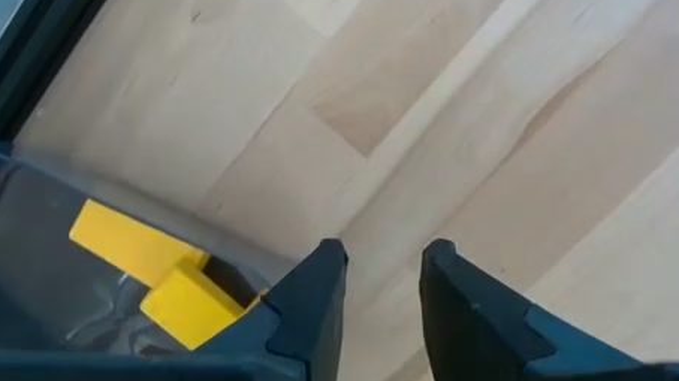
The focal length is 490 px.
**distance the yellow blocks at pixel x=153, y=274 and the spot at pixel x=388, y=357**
About 11.6 centimeters apart.

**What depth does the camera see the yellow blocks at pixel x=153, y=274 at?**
It's 22.0 centimeters away.

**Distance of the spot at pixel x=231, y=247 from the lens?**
About 23.3 centimeters.

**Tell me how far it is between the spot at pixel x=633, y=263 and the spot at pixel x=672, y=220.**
Straight line: 2.4 centimeters.

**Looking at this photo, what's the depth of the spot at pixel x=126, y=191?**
The camera is 24.4 centimeters from the spot at pixel x=126, y=191.

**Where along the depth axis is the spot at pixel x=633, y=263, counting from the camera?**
20.7 centimeters or so.

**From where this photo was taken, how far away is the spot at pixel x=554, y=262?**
The spot at pixel x=554, y=262 sits about 21.3 centimeters away.

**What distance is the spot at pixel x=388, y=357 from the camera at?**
Maybe 23.1 centimeters.

